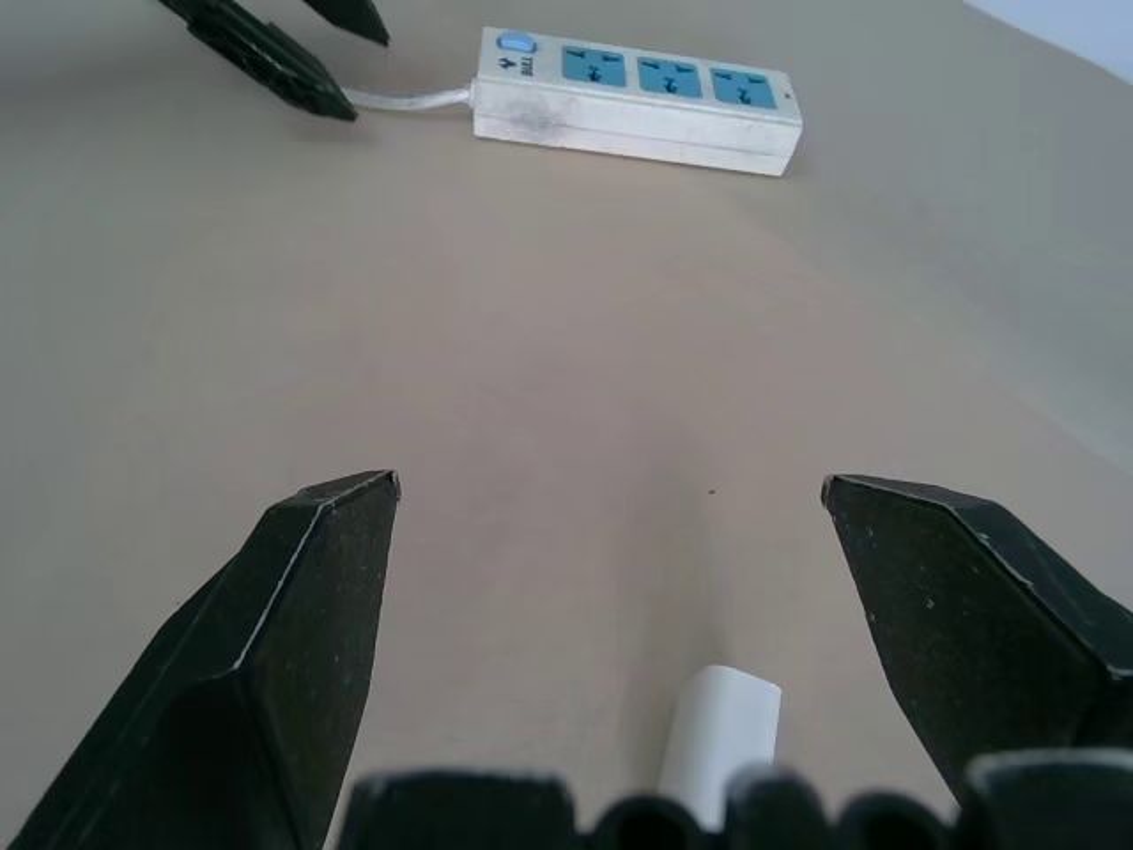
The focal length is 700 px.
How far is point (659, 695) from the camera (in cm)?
22.3
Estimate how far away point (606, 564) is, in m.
0.247
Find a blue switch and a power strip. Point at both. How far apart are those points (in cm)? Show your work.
Blue switch: pixel (508, 39), depth ≈ 36.8 cm
Power strip: pixel (544, 89), depth ≈ 36.0 cm
Offset across the image ≈ 3.6 cm
Depth offset = 36.8 - 36.0 = 0.8 cm
Straight-line distance = √(offset across the image² + depth offset²) = √(3.6² + 0.8²) = 3.7 cm
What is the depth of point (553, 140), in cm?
38.2
